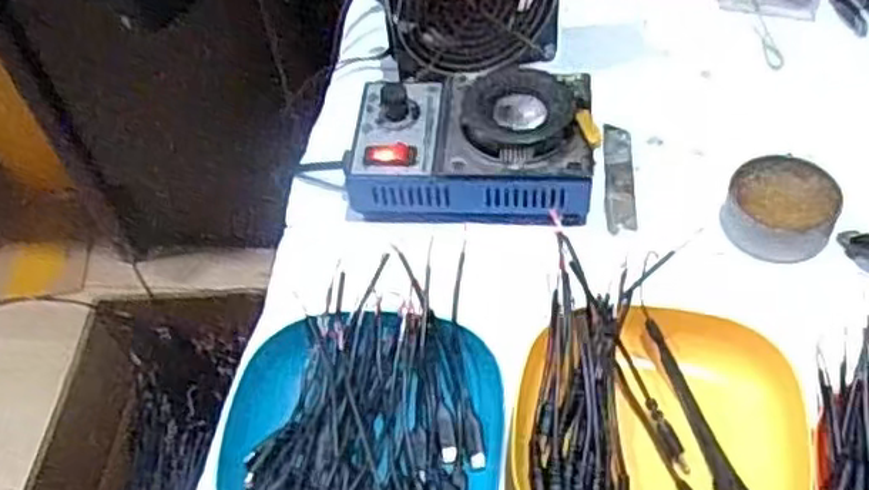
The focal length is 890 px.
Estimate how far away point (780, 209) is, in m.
0.521
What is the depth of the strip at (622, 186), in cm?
57.7
